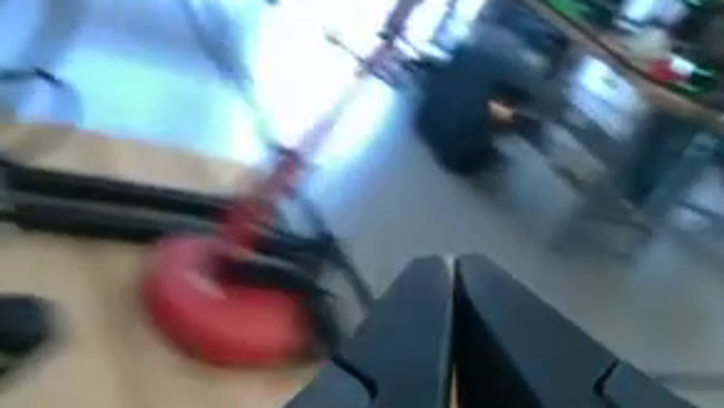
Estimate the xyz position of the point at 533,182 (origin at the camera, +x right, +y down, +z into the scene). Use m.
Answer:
(0.813, -0.102, 3.834)

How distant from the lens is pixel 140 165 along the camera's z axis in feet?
2.789

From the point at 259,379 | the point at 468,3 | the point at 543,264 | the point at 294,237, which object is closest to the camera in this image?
the point at 259,379

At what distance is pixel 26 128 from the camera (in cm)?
80.5

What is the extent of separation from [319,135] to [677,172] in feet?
10.870

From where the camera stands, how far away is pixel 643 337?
10.530 feet

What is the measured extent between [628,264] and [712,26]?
116.1 cm

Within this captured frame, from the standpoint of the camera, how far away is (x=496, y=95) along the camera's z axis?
11.664ft

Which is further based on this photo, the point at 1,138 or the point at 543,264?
the point at 543,264

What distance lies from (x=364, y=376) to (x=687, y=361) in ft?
11.261

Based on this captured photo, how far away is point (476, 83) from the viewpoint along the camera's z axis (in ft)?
11.769

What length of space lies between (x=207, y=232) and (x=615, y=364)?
0.724 metres

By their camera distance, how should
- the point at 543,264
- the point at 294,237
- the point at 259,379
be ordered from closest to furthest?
the point at 259,379, the point at 294,237, the point at 543,264

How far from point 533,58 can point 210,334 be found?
3.378m

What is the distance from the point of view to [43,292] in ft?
2.077

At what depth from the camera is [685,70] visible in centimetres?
345.2

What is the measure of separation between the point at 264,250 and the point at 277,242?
2.3cm

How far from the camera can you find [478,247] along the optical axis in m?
3.194

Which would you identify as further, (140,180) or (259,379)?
(140,180)

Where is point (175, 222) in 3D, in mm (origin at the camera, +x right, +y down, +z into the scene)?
(-174, 17, 767)

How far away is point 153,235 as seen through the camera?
74.9cm

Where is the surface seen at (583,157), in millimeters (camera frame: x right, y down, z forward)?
(984, -206, 3582)

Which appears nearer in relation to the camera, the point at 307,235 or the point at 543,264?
the point at 307,235
